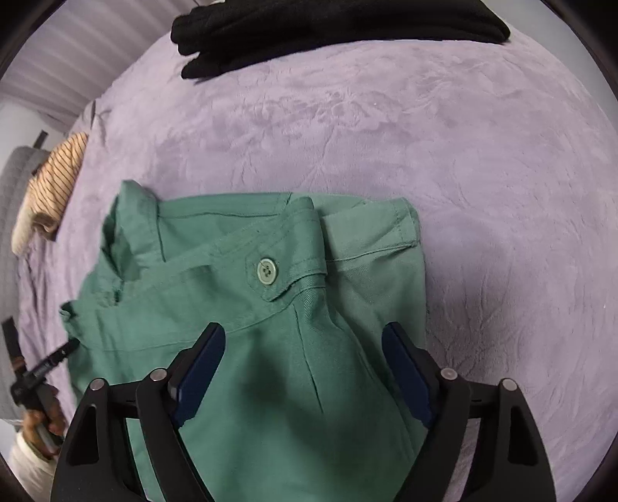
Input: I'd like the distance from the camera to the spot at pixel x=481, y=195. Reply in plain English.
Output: Maybe 110 mm.
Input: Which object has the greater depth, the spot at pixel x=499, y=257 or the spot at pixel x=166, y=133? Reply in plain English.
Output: The spot at pixel x=166, y=133 is further.
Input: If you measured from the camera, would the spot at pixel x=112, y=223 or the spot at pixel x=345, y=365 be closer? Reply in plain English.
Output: The spot at pixel x=345, y=365 is in front.
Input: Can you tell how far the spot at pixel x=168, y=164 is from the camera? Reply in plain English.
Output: Close to 210 mm.
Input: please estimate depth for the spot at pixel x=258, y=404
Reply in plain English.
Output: It's 119 mm away.
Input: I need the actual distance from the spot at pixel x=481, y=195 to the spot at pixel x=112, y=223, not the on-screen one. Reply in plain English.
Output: Roughly 365 mm.
